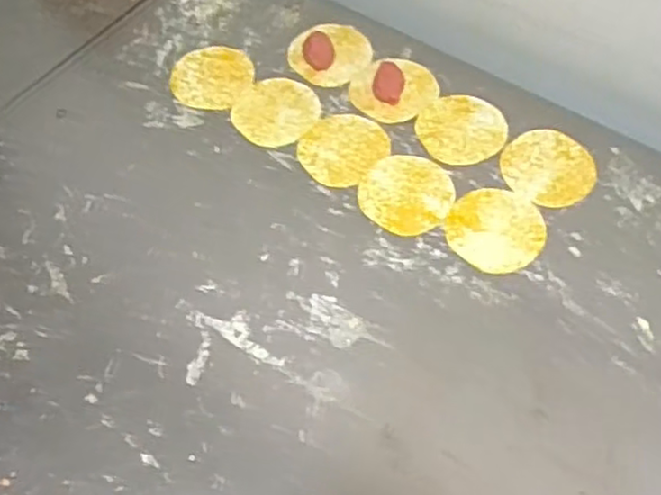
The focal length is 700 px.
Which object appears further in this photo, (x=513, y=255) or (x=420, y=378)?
(x=513, y=255)

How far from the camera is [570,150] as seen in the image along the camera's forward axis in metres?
0.65

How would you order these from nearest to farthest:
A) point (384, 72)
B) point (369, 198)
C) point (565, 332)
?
1. point (565, 332)
2. point (369, 198)
3. point (384, 72)

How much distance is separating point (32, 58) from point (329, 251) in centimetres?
37.4

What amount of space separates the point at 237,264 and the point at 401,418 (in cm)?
18.6

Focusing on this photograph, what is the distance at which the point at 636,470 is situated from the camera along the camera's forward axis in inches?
19.67

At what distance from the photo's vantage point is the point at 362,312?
562 millimetres

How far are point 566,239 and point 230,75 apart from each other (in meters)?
0.36

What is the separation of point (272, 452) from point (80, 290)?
8.19 inches

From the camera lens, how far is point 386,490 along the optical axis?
0.49 meters

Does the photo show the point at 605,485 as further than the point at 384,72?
No

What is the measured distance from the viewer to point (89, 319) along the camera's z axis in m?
0.55

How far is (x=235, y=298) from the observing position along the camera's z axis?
56.7cm

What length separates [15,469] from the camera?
1.619 feet

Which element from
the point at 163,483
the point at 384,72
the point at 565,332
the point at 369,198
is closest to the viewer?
the point at 163,483

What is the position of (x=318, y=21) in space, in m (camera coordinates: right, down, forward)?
(-0.013, -0.243, 0.749)

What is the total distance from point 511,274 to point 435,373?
0.11m

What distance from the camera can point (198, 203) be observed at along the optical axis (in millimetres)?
620

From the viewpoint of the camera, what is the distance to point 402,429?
1.687 ft

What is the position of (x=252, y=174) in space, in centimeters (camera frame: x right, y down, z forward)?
(-7.1, -6.7, 63.8)

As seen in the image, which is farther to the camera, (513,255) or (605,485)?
(513,255)

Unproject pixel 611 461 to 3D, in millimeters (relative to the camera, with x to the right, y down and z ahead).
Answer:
(202, 154, 504)

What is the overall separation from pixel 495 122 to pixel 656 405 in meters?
0.29
